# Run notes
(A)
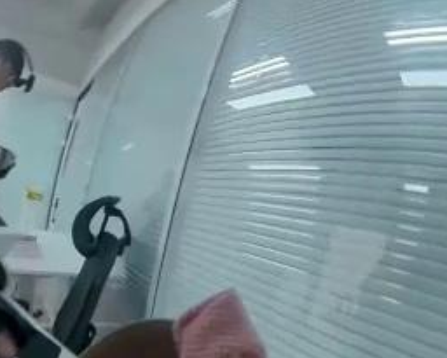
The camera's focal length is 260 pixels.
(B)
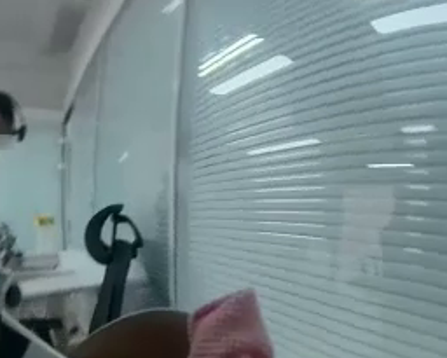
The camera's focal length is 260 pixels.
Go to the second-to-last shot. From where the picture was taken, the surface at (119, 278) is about 89.7 centimetres away.
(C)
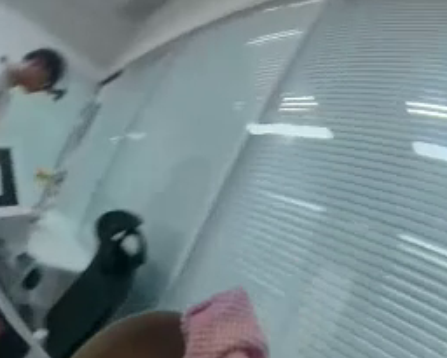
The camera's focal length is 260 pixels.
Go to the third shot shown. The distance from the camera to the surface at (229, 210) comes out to 74.2 centimetres.
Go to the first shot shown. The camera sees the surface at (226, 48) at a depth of 83.9 centimetres.
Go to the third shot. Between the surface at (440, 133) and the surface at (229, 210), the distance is 54.8 centimetres.
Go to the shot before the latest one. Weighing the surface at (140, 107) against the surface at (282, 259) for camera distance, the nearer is the surface at (282, 259).
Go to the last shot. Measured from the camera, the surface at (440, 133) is 47.5 centimetres away.
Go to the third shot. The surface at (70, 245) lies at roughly 122.7 centimetres from the camera.
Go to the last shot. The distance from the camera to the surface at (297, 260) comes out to 53.1 centimetres.
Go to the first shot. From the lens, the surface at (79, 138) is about 242.6 centimetres away.
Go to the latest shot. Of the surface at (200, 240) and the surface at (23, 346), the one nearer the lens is the surface at (23, 346).
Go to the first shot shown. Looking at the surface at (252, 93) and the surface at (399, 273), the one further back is the surface at (252, 93).
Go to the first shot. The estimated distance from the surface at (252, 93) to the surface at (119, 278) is 76.0 centimetres.
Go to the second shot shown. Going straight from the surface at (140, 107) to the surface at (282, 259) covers 87.6 centimetres.
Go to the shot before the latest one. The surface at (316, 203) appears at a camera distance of 42.4 centimetres.
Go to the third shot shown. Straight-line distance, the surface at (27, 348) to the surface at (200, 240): 68.3 centimetres.
